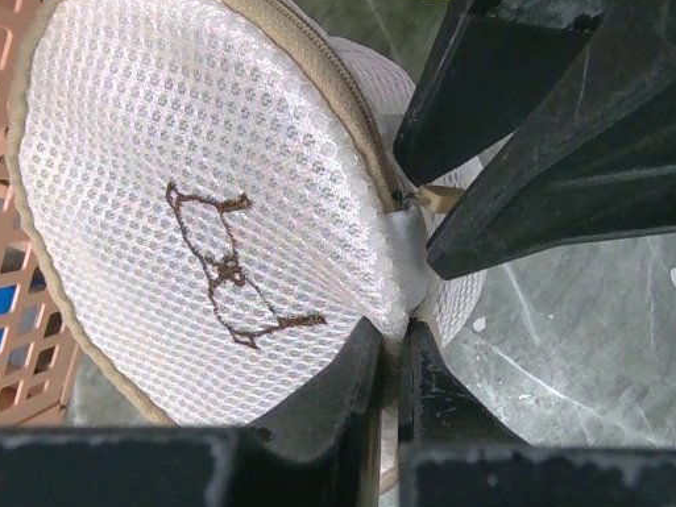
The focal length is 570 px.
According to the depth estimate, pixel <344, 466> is 0.062 m from the camera.
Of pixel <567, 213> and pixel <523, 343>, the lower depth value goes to pixel <567, 213>.
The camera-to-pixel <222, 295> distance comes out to 0.170 m.
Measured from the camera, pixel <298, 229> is 0.137 m away.
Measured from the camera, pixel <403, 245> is 0.125 m away.
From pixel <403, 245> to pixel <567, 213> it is 0.036 m.
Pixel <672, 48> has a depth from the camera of 0.066 m.
